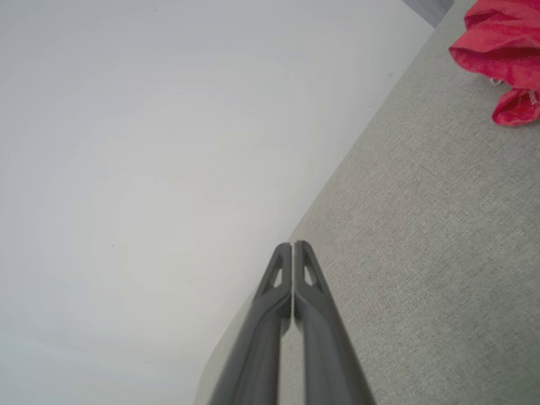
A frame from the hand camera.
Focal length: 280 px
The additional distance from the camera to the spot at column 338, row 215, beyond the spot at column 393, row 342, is 0.14m.
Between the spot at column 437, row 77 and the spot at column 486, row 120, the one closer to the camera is the spot at column 486, row 120.
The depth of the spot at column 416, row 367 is 0.17m.
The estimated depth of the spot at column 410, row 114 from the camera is 0.28m.
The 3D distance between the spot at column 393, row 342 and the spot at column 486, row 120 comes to 0.18m.
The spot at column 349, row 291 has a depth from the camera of 0.26m.
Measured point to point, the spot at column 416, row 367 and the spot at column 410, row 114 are 0.24m apart.
